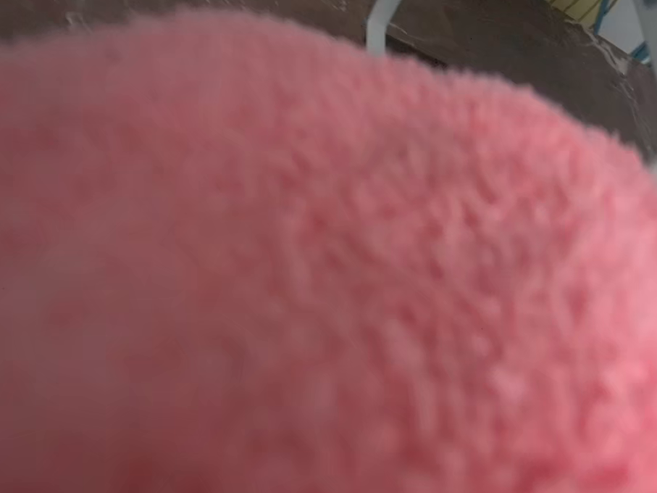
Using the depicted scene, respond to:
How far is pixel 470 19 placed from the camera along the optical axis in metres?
0.39

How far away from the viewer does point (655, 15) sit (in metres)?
0.10

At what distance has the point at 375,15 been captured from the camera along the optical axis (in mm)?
306

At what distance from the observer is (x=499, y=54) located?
382mm

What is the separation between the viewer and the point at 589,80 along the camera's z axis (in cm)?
42.8

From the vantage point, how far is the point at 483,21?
1.291 ft

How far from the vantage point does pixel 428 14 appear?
0.36 meters

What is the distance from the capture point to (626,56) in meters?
0.49
